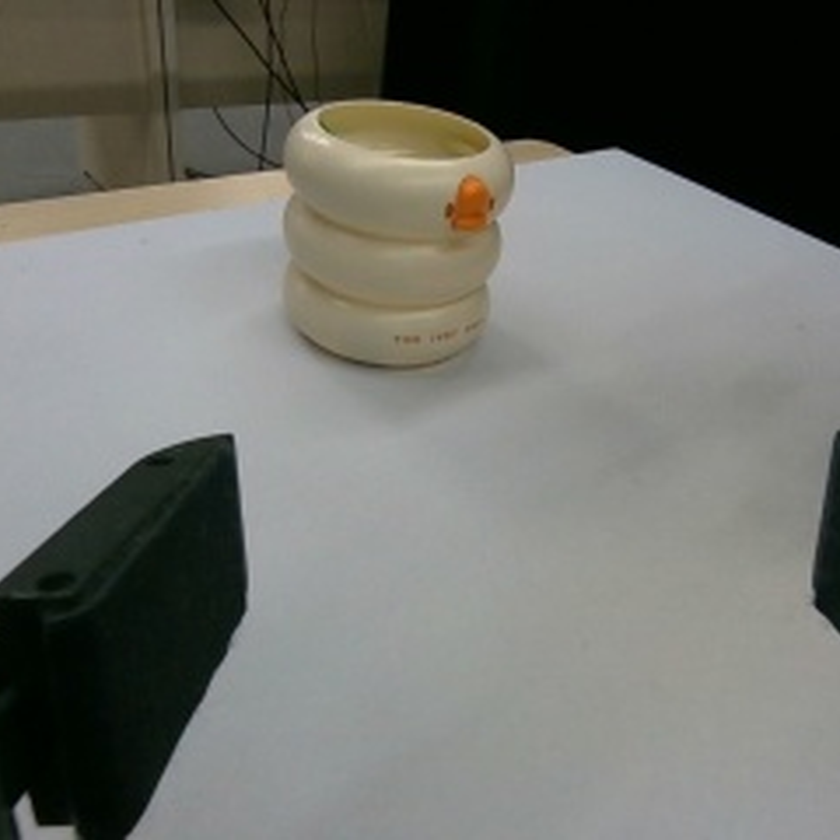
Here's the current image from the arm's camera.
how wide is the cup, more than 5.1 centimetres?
Yes
